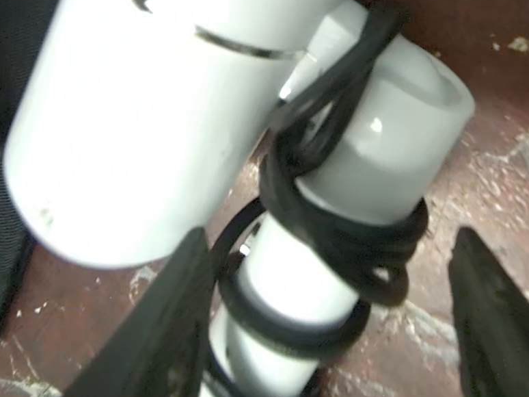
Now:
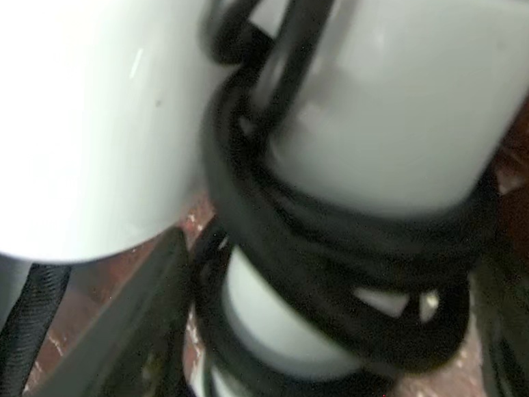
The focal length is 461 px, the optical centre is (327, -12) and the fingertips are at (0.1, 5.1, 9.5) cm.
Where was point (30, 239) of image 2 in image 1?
[102, 245]
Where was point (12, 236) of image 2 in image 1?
[89, 243]
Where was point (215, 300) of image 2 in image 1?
[233, 280]
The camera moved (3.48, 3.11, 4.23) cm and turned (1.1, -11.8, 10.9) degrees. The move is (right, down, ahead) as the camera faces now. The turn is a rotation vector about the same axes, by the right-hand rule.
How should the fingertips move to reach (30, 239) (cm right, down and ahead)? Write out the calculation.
Same point in image 1: (102, 245)
Lens distortion: small
Corrected for the turn = (102, 245) rotated by (-1.1, 11.8, -10.9) degrees = (257, 267)
Disparity in x = 257 - 30 = 227 px
Pixels from centre = 257 - 327 = -70 px
Depth = (focal length * move right - pixels from centre * move ahead) / disparity = (461 * 3.48 - (-70) * 4.23) / 227 = (1604.28 - (-296.1)) / 227 = 1900.38 / 227 = 8.4 cm
Right of the camera: about -5.4 cm
Down from the camera: about 4.3 cm
From the fingertips = (right, down, depth) - fingertips = (-5.4, 4.3, 8.4) - (0.1, 5.1, 9.5) = (-5.5, -0.8, -1.1) cm
If I closed now, would that point be between the fingertips? no
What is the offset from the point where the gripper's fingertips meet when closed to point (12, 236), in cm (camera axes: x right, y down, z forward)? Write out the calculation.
Same point in image 1: (89, 243)
Lens distortion: small
Corrected for the turn = (89, 243) rotated by (-1.1, 11.8, -10.9) degrees = (245, 266)
Disparity in x = 245 - 12 = 233 px
Pixels from centre = 245 - 327 = -82 px
Depth = (focal length * move right - pixels from centre * move ahead) / disparity = (461 * 3.48 - (-82) * 4.23) / 233 = (1604.28 - (-346.86)) / 233 = 1951.14 / 233 = 8.4 cm
Right of the camera: about -5.7 cm
Down from the camera: about 4.2 cm
From the fingertips = (right, down, depth) - fingertips = (-5.7, 4.2, 8.4) - (0.1, 5.1, 9.5) = (-5.8, -0.9, -1.1) cm
If I closed now, would that point be between the fingertips? no
